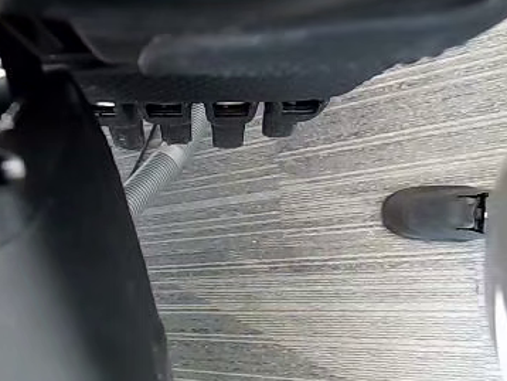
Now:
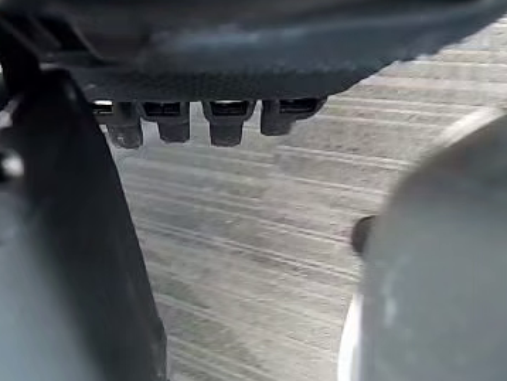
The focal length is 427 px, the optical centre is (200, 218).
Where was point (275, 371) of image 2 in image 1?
[350, 377]
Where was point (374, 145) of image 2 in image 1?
[373, 123]
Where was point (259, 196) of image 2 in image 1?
[277, 207]
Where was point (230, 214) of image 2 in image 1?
[253, 234]
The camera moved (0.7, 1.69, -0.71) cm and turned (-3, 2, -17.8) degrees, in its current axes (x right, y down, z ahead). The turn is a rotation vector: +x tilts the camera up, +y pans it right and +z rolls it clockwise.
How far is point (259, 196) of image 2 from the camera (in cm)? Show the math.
Match in image 1: (277, 207)
Lens distortion: small
Corrected for the turn = (277, 207) rotated by (3, -2, 17.8) degrees = (265, 207)
Shift in y = 207 - 196 = 11 px
Pixels from centre = 207 - 218 = -11 px
Depth = (focal length * move down - pixels from centre * move ahead) / shift = (427 * 1.69 - (-11) * (-0.71)) / 11 = (721.63 - 7.81) / 11 = 713.82 / 11 = 64.9 cm
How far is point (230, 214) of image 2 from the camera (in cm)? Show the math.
Match in image 1: (253, 234)
Lens distortion: small
Corrected for the turn = (253, 234) rotated by (3, -2, 17.8) degrees = (234, 225)
Shift in y = 225 - 214 = 11 px
Pixels from centre = 225 - 218 = 7 px
Depth = (focal length * move down - pixels from centre * move ahead) / shift = (427 * 1.69 - 7 * (-0.71)) / 11 = (721.63 - (-4.97)) / 11 = 726.6 / 11 = 66.1 cm
